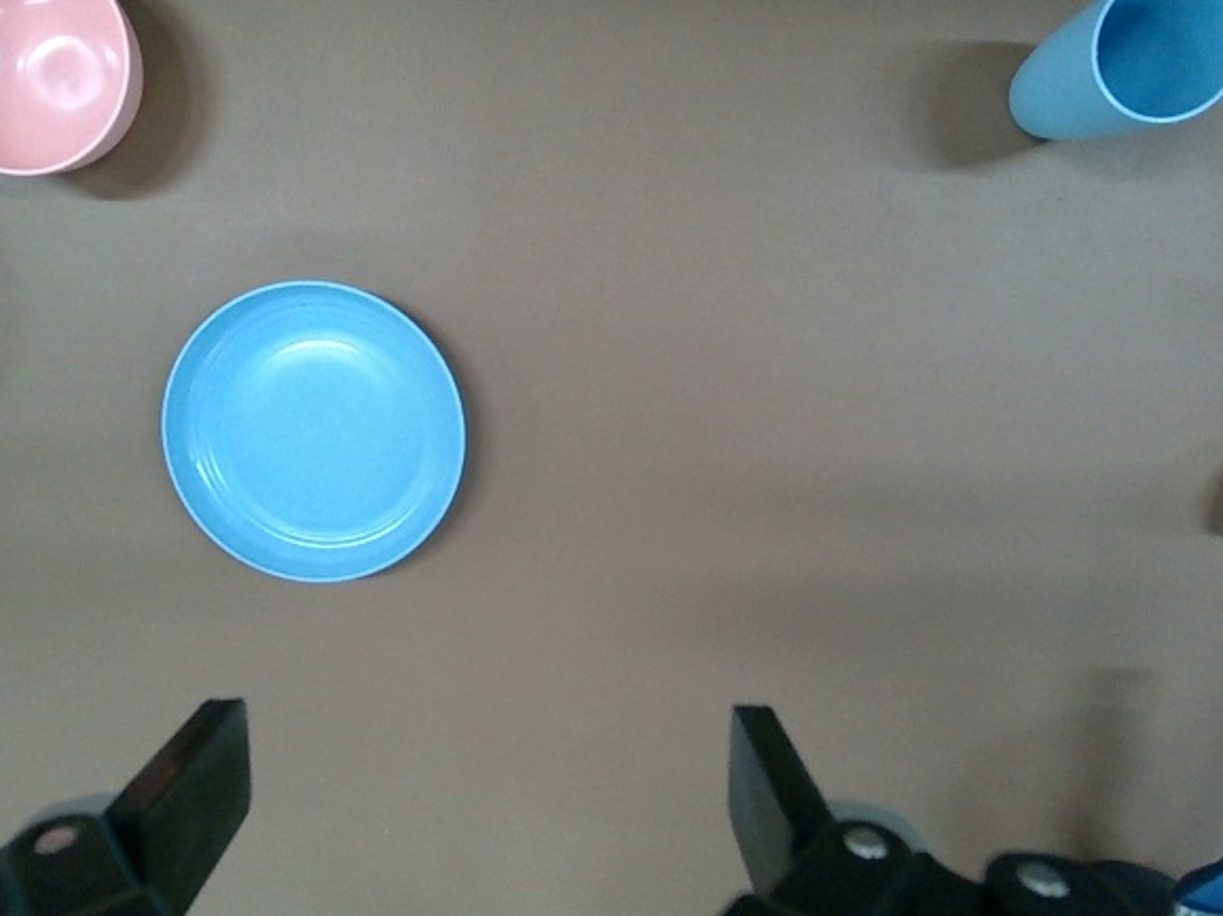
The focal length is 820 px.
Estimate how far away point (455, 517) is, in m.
0.561
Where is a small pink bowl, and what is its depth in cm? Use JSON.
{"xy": [17, 43], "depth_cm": 50.7}
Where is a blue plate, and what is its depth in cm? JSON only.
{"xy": [314, 424], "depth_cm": 54.8}
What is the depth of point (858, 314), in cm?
53.5
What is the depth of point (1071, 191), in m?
0.521
